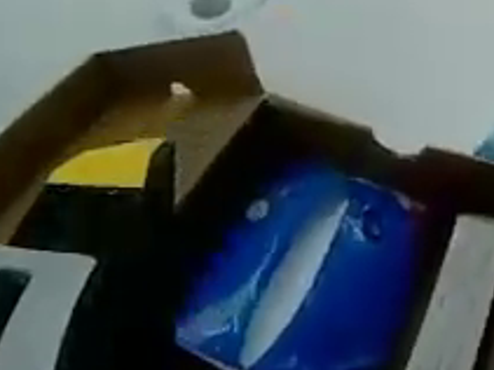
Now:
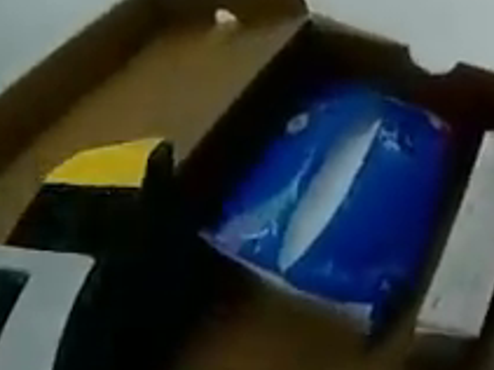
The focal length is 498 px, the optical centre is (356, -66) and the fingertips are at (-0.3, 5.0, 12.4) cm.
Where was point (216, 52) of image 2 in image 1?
[173, 126]
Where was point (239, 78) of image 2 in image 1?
[192, 167]
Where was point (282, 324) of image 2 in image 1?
out of view
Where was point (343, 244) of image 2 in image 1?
[307, 338]
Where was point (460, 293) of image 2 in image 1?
out of view
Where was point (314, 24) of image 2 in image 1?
[271, 104]
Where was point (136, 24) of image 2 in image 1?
[93, 92]
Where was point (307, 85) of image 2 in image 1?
[267, 166]
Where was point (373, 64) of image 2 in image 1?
[335, 146]
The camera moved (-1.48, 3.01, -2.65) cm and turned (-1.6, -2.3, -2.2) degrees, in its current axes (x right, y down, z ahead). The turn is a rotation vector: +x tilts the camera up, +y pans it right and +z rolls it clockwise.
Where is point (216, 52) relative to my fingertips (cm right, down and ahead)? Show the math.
Same point in image 1: (173, 126)
Lens distortion: too large to triangulate
Depth ≈ 29.6 cm
Right of the camera ≈ -8.7 cm
Down from the camera ≈ 7.4 cm
Offset = (right, down, depth) - fingertips = (-8.7, 7.4, 29.6) - (-0.3, 5.0, 12.4) = (-8.4, 2.4, 17.2) cm
Between the fingers? no
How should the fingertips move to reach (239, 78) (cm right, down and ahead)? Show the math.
Same point in image 1: (192, 167)
Lens distortion: too large to triangulate
Depth ≈ 24.8 cm
Right of the camera ≈ -6.1 cm
Down from the camera ≈ 7.5 cm
Offset = (right, down, depth) - fingertips = (-6.1, 7.5, 24.8) - (-0.3, 5.0, 12.4) = (-5.8, 2.5, 12.4) cm
Between the fingers? no
